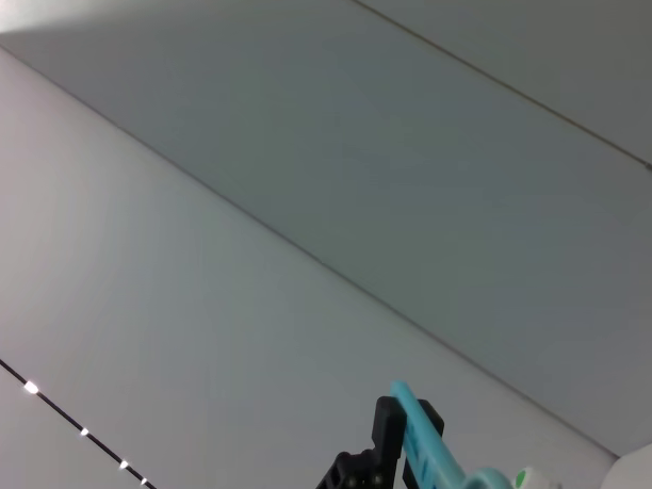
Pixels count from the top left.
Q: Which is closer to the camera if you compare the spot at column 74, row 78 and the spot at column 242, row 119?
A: the spot at column 242, row 119
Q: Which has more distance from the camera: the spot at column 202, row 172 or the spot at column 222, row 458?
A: the spot at column 202, row 172
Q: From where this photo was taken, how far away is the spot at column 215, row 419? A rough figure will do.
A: 801 mm
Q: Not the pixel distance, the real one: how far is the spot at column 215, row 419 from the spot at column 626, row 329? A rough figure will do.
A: 480 mm
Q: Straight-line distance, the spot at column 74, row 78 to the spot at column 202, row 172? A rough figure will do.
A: 245 mm
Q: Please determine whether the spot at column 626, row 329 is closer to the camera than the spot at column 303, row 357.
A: yes
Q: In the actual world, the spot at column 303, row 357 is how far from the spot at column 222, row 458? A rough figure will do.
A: 156 mm
